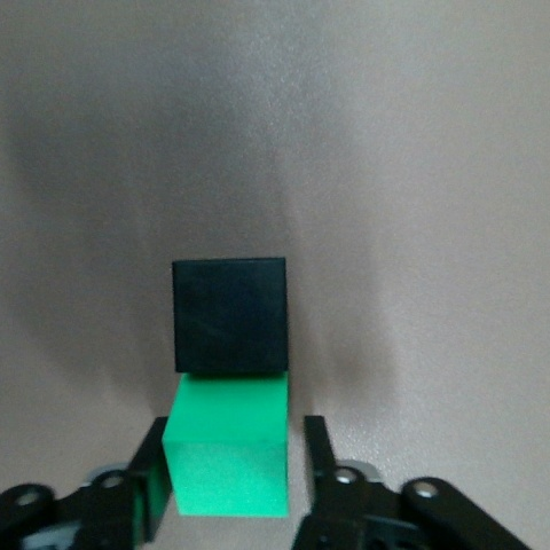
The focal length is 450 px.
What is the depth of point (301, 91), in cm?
16.7
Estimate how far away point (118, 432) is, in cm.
17.0
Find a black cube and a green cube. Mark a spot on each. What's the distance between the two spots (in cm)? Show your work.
Black cube: at (229, 315), depth ≈ 13.1 cm
Green cube: at (229, 453), depth ≈ 12.4 cm
Offset across the image ≈ 3.8 cm
Depth offset = 13.1 - 12.4 = 0.7 cm
Straight-line distance = √(offset across the image² + depth offset²) = √(3.8² + 0.7²) = 3.9 cm
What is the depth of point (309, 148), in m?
0.167
